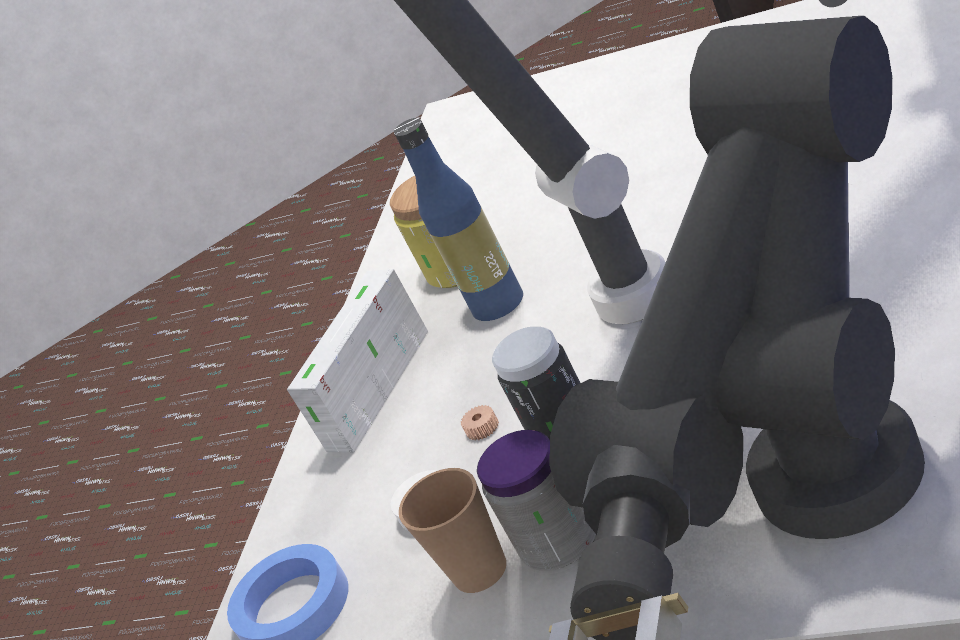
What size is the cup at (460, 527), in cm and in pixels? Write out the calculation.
Real span ~ 10.7 cm
Edges: (420, 479), (501, 575)
Apparent span = sqrt((501 - 420)**2 + (575 - 479)**2) = 126 px
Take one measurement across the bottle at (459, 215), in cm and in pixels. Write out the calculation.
Real span ~ 5.9 cm
Edges: (428, 231), (480, 205)
Apparent span = sqrt((480 - 428)**2 + (231 - 205)**2) = 58 px
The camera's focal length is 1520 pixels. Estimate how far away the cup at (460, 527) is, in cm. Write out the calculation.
Depth = focal length * real span / apparent span = 1520 * 10.7 / 126 = 129.1 cm
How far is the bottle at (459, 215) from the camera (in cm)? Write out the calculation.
Depth = focal length * real span / apparent span = 1520 * 5.9 / 58 = 154.6 cm
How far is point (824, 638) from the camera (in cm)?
111.8
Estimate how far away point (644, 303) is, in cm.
148.9
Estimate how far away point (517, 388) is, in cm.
128.6
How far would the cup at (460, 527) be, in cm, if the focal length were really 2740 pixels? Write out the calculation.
Depth = focal length * real span / apparent span = 2740 * 10.7 / 126 = 232.7 cm
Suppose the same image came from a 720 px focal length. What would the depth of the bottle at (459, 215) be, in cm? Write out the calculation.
Depth = focal length * real span / apparent span = 720 * 5.9 / 58 = 73.2 cm
